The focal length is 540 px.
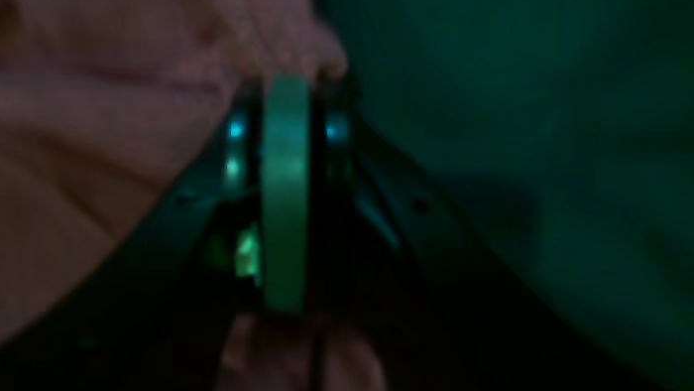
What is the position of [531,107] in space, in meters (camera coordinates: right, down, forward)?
(0.048, -0.023, 0.147)

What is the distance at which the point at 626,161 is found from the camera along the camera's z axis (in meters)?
0.15

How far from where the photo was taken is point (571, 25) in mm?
144

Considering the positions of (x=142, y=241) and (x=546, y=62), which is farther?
(x=546, y=62)

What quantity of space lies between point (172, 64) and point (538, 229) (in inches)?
4.24

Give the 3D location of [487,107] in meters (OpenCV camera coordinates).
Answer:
(0.037, -0.024, 0.148)

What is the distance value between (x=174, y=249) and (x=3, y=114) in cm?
9.7

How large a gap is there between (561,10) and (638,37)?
2.0 cm

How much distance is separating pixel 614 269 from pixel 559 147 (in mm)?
35

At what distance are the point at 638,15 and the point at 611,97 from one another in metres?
0.02

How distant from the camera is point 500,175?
0.492 feet

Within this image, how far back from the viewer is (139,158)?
0.13 metres

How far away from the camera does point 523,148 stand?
0.15 m

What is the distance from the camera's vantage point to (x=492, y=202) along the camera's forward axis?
0.15 m

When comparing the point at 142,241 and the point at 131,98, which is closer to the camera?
the point at 142,241

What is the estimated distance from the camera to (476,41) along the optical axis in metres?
0.15

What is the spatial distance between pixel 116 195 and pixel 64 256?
0.02 meters

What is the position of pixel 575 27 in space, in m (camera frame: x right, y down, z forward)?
(0.059, -0.044, 0.144)

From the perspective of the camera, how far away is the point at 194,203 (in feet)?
0.26

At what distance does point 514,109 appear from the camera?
0.15m
